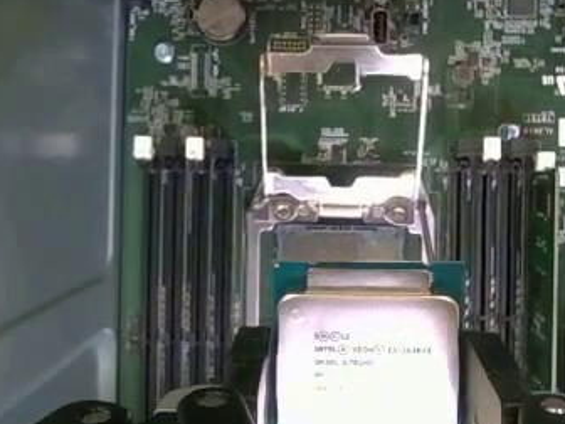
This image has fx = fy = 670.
**Question:** In the actual world, the point at (288, 49) is how far from the point at (143, 268)? A rough figure will do. Tell me briefly.
**Answer:** About 11 centimeters apart.

**Question:** How far do you reckon the point at (263, 298) is from the point at (451, 249)? A rough figure will do. Tell me briefly.
**Answer:** Close to 8 centimeters.

**Question:** How far is the point at (263, 298) from where the picture was taken? A rough figure will do. Tell me briefly.
**Answer:** Close to 28 centimeters.

**Question:** What's the camera's distance to the point at (83, 153)? A rough figure will do. Answer in a sentence.
**Answer:** That's 24 centimeters.

**Question:** The point at (143, 268): less than 42 centimeters from camera?
**Answer:** yes

**Question:** Need depth of the point at (288, 49) from the camera. A rough figure will do. Tell me briefly.
**Answer:** About 25 centimeters from the camera.

**Question:** In this picture, how far from the camera is the point at (451, 249)? A rough figure will do. Answer in a sentence.
**Answer:** It's about 27 centimeters away.

